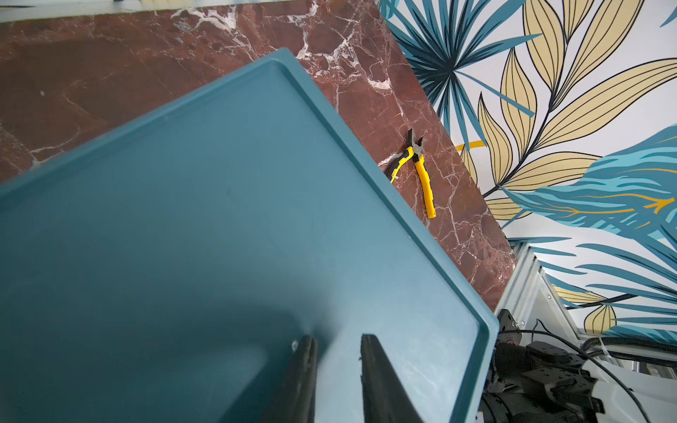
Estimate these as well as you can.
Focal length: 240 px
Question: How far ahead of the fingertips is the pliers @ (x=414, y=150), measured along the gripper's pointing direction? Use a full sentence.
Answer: For the fingertips to be even with the pliers @ (x=414, y=150), the arm must advance 41.7 centimeters.

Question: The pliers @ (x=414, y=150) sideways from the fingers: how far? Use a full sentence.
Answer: Seen from the wrist camera, the pliers @ (x=414, y=150) is offset from the fingertips by 15.6 centimeters right.

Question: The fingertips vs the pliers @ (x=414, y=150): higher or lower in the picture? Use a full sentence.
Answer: In the picture, the fingertips appear lower than the pliers @ (x=414, y=150).

